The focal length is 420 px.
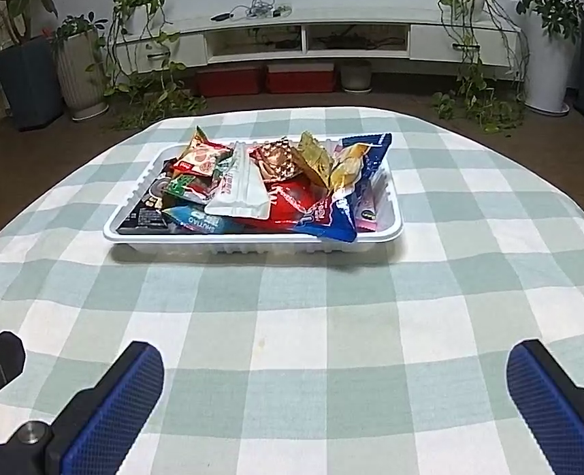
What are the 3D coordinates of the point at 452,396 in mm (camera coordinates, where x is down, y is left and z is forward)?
(106, -103, 246)

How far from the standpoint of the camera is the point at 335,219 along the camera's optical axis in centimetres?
34.6

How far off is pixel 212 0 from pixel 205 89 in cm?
51.0

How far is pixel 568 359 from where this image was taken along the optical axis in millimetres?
247

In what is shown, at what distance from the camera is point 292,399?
0.858 ft

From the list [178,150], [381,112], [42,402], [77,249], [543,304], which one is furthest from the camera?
[381,112]

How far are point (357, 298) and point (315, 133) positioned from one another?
0.317 metres

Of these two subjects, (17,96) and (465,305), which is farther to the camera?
(17,96)

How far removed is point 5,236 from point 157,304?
27.1 cm

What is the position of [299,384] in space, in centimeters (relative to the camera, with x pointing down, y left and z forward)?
(9.9, -0.4, 27.0)

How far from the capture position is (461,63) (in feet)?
5.616

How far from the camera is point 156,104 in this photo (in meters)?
1.970

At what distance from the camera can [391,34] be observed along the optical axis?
6.193 ft

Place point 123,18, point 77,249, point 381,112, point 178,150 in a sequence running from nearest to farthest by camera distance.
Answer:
point 77,249, point 178,150, point 381,112, point 123,18

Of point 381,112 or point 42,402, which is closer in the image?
point 42,402

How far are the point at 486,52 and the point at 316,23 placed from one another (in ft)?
2.676

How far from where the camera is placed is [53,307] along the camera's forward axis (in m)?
0.335

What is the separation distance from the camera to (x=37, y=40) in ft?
6.069

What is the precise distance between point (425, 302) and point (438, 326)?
0.082 ft

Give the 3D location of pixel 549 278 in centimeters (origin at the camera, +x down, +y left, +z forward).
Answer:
(3.8, -22.3, 31.4)

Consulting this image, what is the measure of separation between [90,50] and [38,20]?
0.563 meters

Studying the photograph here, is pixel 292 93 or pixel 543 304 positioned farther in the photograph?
pixel 292 93

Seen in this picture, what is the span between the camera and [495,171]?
18.39 inches
